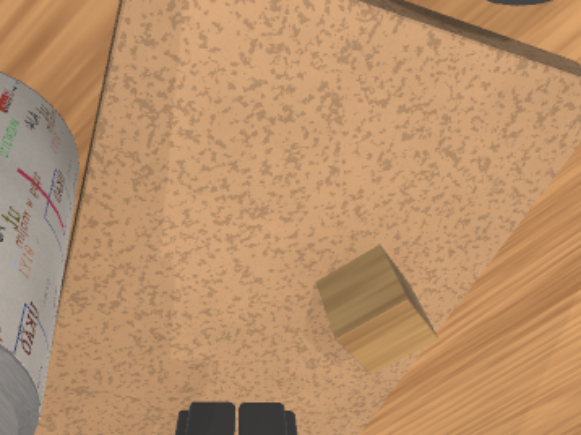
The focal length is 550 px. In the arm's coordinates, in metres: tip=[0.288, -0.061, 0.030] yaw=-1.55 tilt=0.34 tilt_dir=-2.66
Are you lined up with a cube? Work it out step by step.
Cube: pixel (374, 310)
Where the gripper would land: (200, 179)
Gap right in the image ~ 0.061 m
Gap up in the image ~ -0.044 m
Image right, in the arm's axes = (cos(yaw), sin(yaw)) = (cos(-1.55), sin(-1.55)) = (0.021, -1.000)
Image up, in the arm's axes = (-sin(yaw), cos(yaw)) = (1.000, 0.021)
Move = gap right * image right + gap up * image up = 0.061 * (0.021, -1.000) + (-0.044) * (1.000, 0.021) = (-0.043, -0.062) m
Target = tip + move = (0.288, -0.061) + (-0.043, -0.062) = (0.245, -0.123) m
Distance to move = sqrt((-0.043)**2 + (-0.062)**2) = 0.075 m
Lined up (within 0.02 m)? 0.075 >= 0.02, so no
